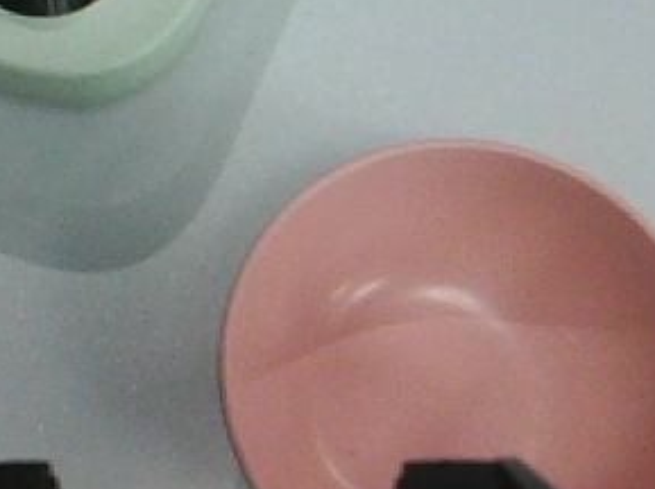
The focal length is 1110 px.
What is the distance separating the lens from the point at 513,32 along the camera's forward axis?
1.352 feet

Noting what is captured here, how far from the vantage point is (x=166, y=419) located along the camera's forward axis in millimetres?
352

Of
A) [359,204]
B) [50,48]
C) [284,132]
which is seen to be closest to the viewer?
[50,48]

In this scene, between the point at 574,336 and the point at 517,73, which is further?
the point at 517,73

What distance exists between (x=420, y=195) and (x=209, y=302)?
3.04 inches

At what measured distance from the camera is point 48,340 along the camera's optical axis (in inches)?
13.99

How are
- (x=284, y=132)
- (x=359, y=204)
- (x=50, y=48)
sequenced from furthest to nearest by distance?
(x=284, y=132)
(x=359, y=204)
(x=50, y=48)

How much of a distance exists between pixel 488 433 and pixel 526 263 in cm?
5.4

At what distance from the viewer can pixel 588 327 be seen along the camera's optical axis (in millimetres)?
348

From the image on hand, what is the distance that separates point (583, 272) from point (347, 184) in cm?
7.6

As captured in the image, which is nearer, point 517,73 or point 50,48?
point 50,48

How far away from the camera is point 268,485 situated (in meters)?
0.295

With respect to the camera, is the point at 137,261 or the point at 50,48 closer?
the point at 50,48

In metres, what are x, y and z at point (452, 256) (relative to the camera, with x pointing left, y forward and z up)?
(-0.039, 0.362, -0.004)

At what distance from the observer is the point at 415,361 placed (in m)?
0.352

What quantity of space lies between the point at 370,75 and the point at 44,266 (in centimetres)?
13.3

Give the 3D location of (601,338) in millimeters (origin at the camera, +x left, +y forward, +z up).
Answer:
(-81, 344, -28)

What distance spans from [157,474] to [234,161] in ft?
0.360

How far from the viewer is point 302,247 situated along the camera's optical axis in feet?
1.122

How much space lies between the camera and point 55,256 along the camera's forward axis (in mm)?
365

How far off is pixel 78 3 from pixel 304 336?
123mm

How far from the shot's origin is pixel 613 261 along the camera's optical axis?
338 millimetres

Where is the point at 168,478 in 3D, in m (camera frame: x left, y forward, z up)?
(0.050, 0.346, -0.073)
